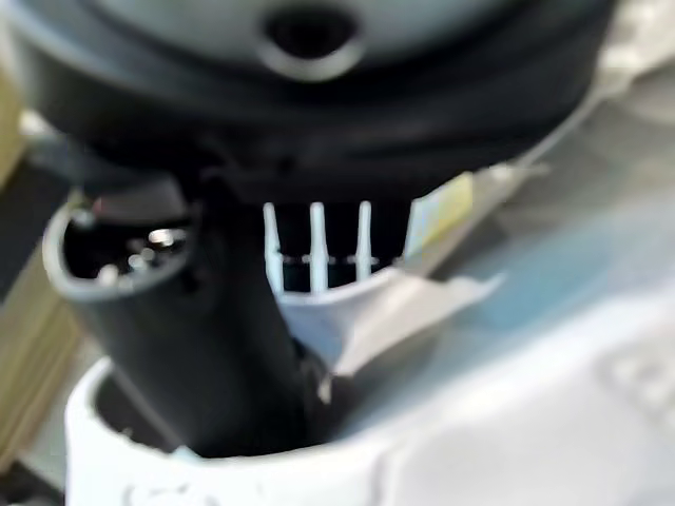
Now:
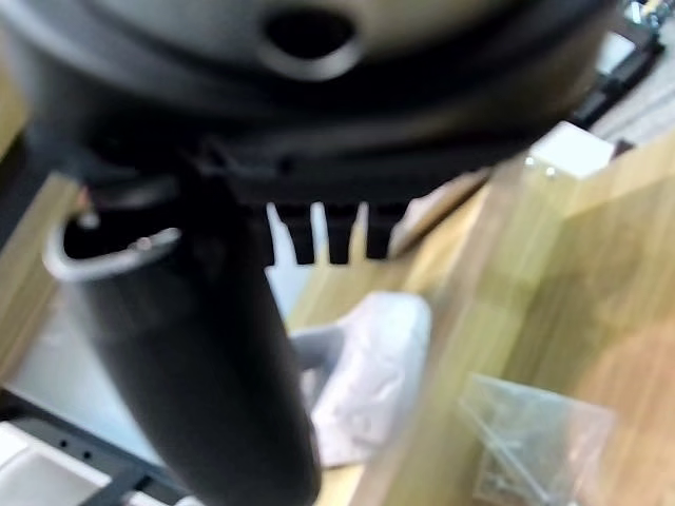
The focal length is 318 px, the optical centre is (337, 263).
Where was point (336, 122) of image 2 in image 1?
on the gripper
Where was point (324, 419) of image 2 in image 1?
out of view
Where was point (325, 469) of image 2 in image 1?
out of view
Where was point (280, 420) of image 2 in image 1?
on the gripper
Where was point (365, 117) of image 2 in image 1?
on the gripper
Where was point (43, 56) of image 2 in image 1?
on the gripper
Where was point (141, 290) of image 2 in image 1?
on the gripper
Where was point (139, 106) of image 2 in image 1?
on the gripper
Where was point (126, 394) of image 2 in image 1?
on the gripper
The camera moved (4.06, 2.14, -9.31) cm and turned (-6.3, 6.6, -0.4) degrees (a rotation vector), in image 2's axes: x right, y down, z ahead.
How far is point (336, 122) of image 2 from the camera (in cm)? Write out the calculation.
In image 1: it moves with the camera, so can't triangulate
Depth by eye ≈ 4.8 cm
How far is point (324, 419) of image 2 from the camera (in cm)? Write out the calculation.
In image 1: out of view, so can't triangulate
Depth by eye ≈ 14.1 cm
